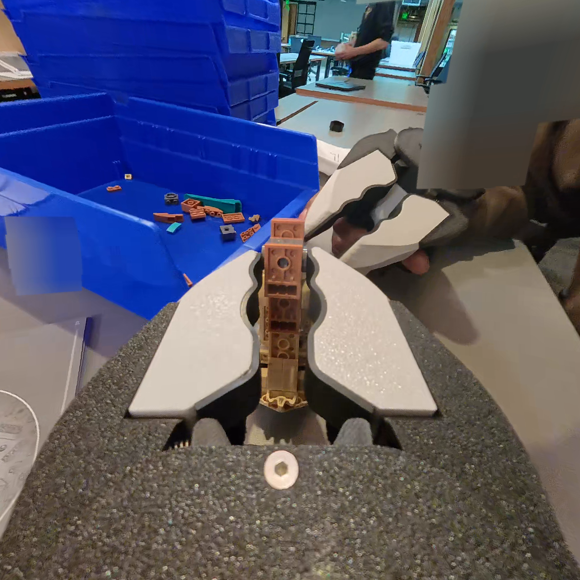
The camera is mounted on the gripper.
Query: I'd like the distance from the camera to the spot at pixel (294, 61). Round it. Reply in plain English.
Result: The camera is 3.65 metres from the spot at pixel (294, 61).
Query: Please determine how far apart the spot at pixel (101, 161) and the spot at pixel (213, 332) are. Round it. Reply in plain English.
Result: It comes to 0.39 metres.
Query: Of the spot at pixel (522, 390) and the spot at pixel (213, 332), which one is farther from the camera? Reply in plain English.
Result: That would be the spot at pixel (522, 390).
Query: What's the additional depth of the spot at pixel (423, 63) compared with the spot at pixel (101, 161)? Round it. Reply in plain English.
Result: Just about 4.04 metres.
